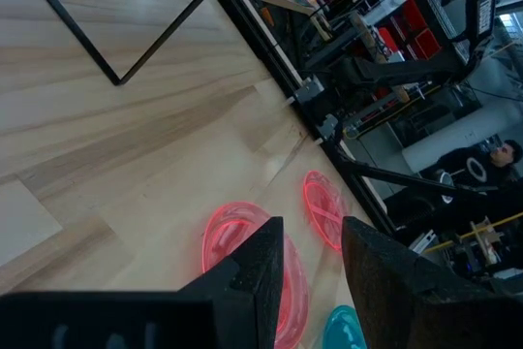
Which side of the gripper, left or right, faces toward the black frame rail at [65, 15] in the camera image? left
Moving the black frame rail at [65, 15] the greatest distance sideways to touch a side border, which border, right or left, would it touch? right
